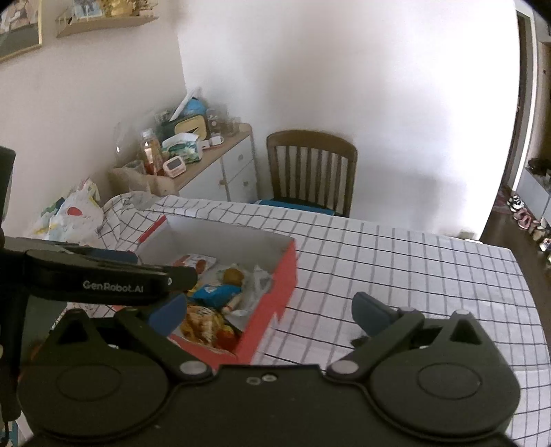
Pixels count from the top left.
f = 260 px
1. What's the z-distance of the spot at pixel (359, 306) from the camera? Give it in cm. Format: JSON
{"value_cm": 11.4}
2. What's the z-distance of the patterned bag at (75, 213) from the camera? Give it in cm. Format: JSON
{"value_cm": 56.1}
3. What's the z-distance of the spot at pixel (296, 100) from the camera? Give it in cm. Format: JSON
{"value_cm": 102.1}
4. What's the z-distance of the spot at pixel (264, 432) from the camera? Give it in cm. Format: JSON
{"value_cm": 3.7}
